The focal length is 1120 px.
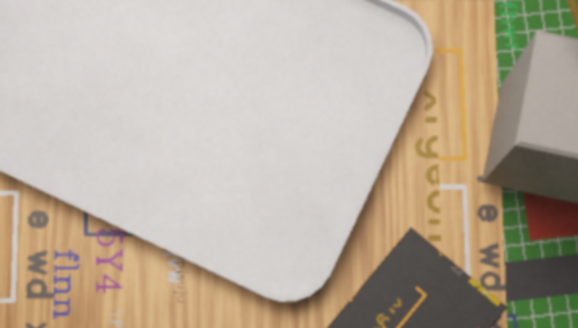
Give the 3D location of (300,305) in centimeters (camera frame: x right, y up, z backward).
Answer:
(0.6, -8.2, -65.4)

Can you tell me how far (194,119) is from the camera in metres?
0.672

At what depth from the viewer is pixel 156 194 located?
0.664 metres

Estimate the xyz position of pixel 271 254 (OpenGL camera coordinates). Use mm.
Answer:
(-10, -53, -656)

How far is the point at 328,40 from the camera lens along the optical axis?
2.228 feet

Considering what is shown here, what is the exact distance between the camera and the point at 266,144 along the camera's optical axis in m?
0.668

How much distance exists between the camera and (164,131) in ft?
2.201

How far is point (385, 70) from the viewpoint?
2.214ft

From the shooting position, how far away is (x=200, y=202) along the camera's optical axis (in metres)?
0.663

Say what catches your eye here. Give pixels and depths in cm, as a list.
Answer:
- tray [177,79]: 67.7 cm

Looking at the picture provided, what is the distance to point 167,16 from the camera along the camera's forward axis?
0.684 m
